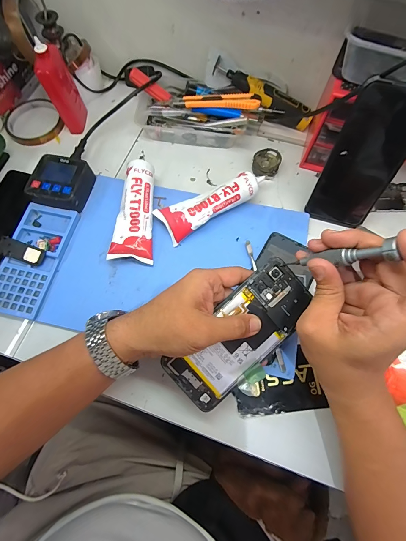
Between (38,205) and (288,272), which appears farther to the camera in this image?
(38,205)

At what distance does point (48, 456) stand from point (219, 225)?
47.6 centimetres

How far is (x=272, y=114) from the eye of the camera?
407 millimetres

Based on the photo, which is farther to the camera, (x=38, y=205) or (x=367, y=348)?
(x=38, y=205)

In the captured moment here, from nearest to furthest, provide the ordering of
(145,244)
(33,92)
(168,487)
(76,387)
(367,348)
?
(367,348) → (76,387) → (145,244) → (168,487) → (33,92)

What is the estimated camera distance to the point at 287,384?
309 millimetres

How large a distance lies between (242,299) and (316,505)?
314mm

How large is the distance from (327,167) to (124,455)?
51.3 centimetres

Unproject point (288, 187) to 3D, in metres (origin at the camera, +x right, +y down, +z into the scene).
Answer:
(0.127, -0.124, 0.404)

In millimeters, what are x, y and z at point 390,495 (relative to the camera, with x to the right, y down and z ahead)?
(150, 181, 217)

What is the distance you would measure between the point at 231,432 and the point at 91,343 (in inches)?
6.89

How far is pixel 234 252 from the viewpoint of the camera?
1.180 feet

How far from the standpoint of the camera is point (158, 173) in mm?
415

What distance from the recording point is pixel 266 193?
40.2 cm

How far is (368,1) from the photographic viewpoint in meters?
0.304

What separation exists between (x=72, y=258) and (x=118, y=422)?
0.304m

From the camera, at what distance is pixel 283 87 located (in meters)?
0.414

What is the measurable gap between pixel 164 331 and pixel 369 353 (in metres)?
0.160

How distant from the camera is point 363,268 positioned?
232mm

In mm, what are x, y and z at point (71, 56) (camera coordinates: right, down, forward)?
(-203, -331, 420)

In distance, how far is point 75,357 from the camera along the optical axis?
0.835 ft

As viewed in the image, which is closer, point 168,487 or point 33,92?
point 168,487

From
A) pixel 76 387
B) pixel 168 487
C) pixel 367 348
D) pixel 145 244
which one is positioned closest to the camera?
pixel 367 348
